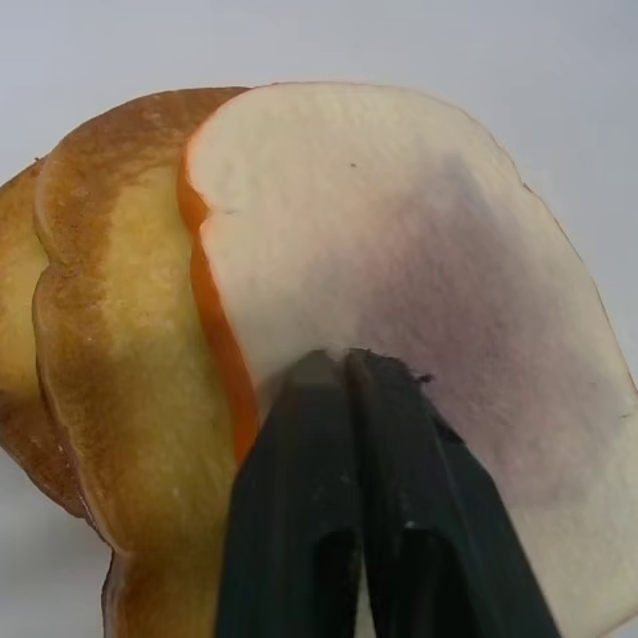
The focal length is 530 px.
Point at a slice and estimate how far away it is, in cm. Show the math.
Pixel: (130, 382)
Edges: (37, 360), (212, 363)
Span in the image = sqrt((212 - 37)**2 + (363 - 360)**2) = 175 px
Actual span ~ 3.2 cm
Depth = focal length * actual span / span in the image = 530 * 3.2 / 175 = 9.7 cm
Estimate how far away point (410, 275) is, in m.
0.11
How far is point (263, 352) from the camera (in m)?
0.09
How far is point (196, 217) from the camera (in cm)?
10.0
